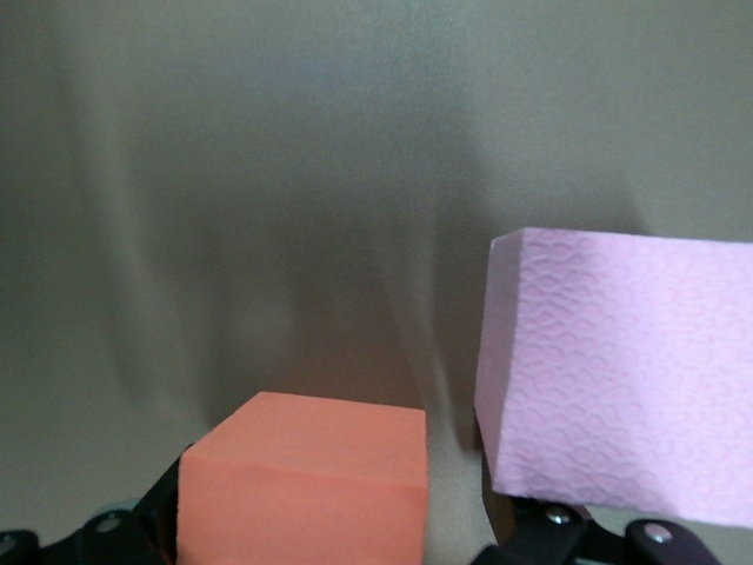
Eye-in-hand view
Input: One person says the pink block at pixel (615, 377) is left of the orange block at pixel (301, 479) in the camera view; another says right. Which word did the correct person use: left or right?
Output: right
Input: If paint floods the photo upward from the bottom, does the pink block at pixel (615, 377) stay clear of it longer than the orange block at pixel (301, 479)?
Output: yes
Input: Looking from the camera, should the label 'the orange block at pixel (301, 479) is on the left of the pink block at pixel (615, 377)' be rejected?
Output: no
